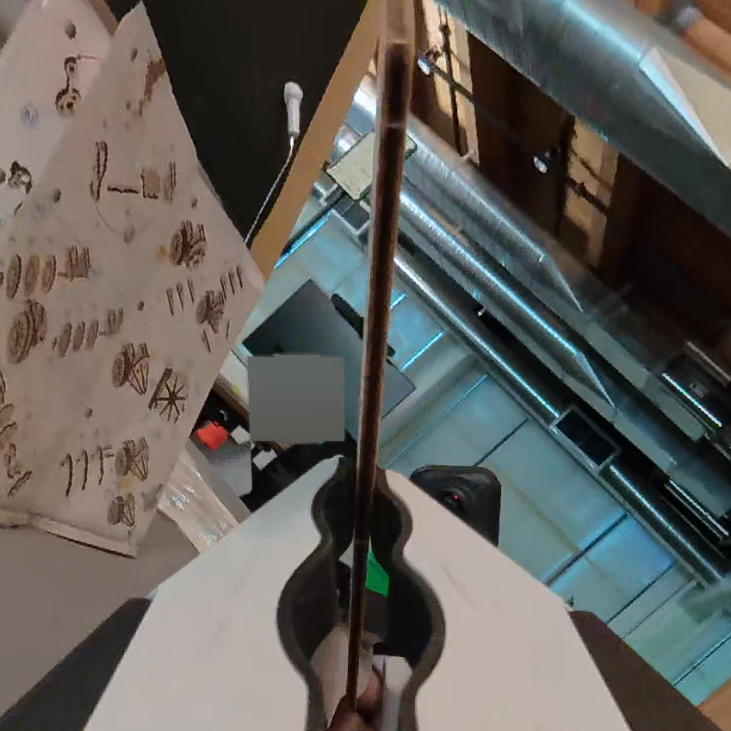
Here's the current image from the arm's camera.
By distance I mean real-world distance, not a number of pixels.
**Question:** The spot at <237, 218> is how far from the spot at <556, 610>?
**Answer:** ~32.7 centimetres.

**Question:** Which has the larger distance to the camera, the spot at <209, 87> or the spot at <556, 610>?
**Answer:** The spot at <209, 87>.

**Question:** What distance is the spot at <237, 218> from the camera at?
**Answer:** ~38.7 centimetres.

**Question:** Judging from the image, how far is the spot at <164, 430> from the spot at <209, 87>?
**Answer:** ~15.1 centimetres.

